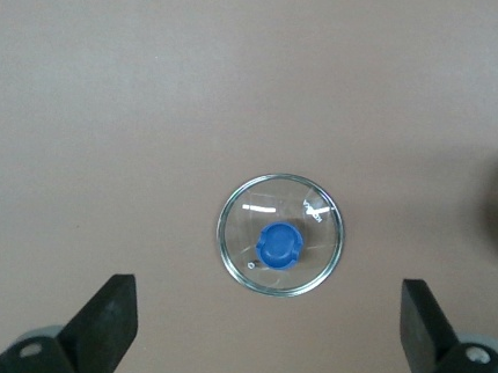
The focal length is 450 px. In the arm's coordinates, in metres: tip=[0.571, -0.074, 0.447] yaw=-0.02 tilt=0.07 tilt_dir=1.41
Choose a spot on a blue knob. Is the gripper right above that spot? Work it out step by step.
Blue knob: at (279, 244)
Where the gripper would land: (288, 173)
Gap right in the image: about -0.011 m
Gap up in the image: about -0.082 m
Image right, in the arm's axes = (cos(yaw), sin(yaw)) = (cos(-0.02), sin(-0.02)) = (1.000, -0.020)
Image up, in the arm's axes = (-sin(yaw), cos(yaw)) = (0.020, 1.000)
Move = gap right * image right + gap up * image up = -0.011 * (1.000, -0.020) + (-0.082) * (0.020, 1.000) = (-0.013, -0.082) m
Goal = tip + move = (0.571, -0.074) + (-0.013, -0.082) = (0.558, -0.156) m
Length of the move = sqrt((-0.013)^2 + (-0.082)^2) = 0.083 m
Lined up (within 0.02 m)? 0.083 >= 0.02, so no
